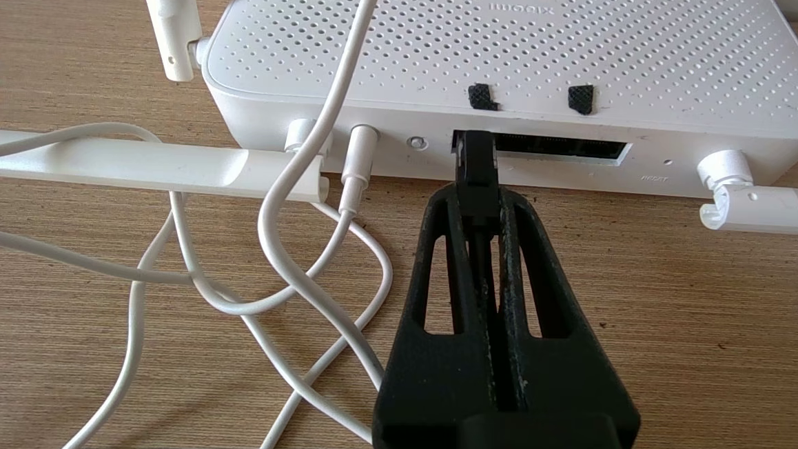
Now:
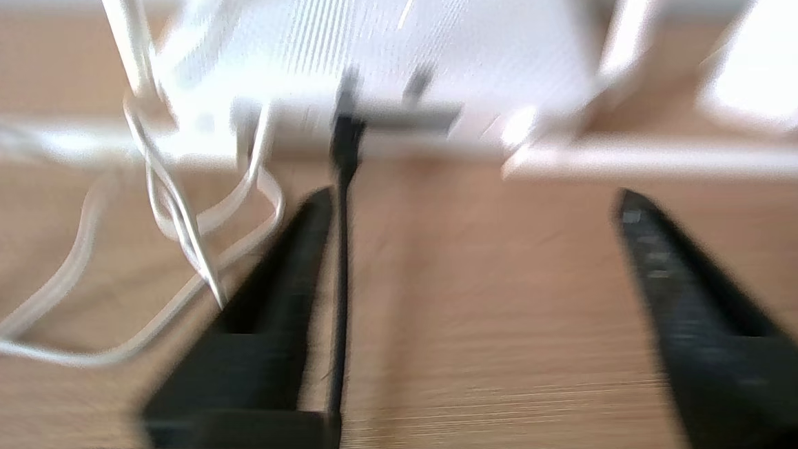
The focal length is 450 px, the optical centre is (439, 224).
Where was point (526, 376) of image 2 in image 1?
out of view
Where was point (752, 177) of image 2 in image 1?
out of view
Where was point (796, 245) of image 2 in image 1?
out of view
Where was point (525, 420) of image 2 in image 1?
out of view
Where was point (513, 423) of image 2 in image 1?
out of view
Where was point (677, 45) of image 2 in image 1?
out of view
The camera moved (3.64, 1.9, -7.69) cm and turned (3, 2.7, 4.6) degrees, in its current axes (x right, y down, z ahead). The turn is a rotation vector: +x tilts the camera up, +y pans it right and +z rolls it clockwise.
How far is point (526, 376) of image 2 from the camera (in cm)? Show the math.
Same point in image 1: out of view, so can't triangulate
Depth by eye ≈ 18.3 cm
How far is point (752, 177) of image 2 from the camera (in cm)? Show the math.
Same point in image 1: out of view, so can't triangulate
Depth by eye ≈ 24.3 cm
